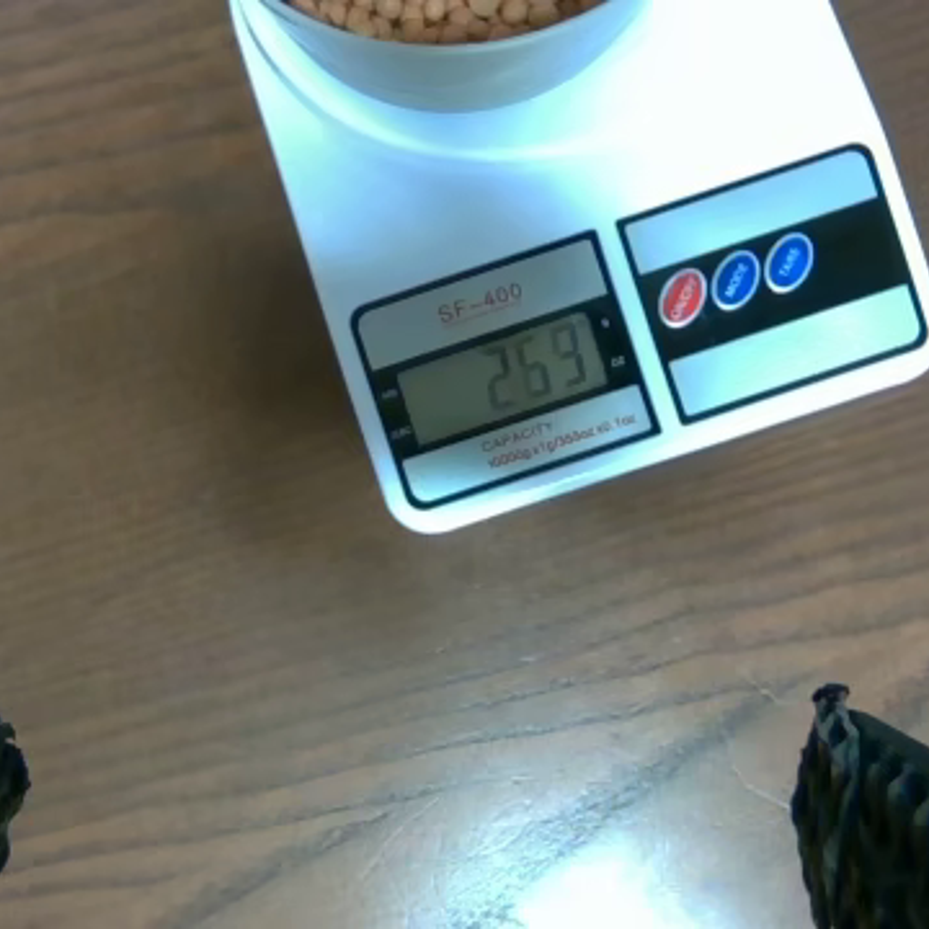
**Estimate the distance between the fingertips and the white scale at (615, 336).**
14.9 centimetres

